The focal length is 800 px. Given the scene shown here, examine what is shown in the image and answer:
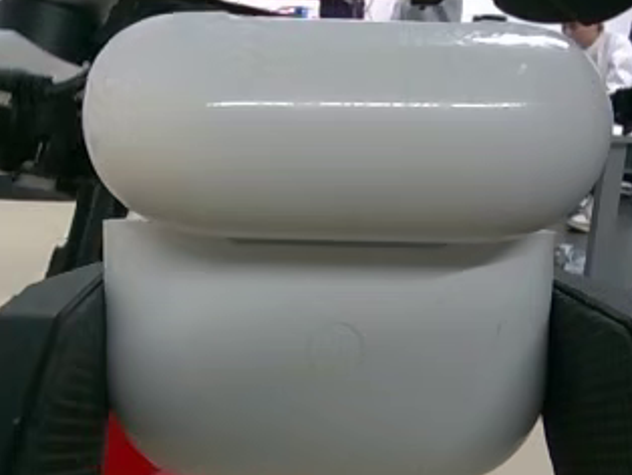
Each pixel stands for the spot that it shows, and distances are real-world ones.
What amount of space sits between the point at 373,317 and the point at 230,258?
0.053 feet

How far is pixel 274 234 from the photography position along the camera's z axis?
3.25 inches

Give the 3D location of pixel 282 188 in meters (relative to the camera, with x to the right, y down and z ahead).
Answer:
(-0.003, -0.005, 0.078)

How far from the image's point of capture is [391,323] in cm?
8.4

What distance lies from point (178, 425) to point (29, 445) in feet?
0.080

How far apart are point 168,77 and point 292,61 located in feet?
0.041

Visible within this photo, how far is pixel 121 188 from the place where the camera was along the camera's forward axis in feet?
0.264

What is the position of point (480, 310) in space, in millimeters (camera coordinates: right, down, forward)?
(17, 8, 84)

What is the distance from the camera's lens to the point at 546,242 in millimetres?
89

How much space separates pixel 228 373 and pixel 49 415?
21mm

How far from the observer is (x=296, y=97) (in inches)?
3.04

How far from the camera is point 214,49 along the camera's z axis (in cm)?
8.0

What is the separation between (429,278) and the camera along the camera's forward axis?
8.5cm

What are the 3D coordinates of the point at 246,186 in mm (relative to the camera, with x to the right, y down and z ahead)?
(-7, -5, 78)

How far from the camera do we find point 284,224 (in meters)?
0.080

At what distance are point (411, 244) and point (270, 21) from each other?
0.092 ft

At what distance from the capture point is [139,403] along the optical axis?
0.284 feet

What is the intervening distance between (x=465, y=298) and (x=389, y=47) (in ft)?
0.089
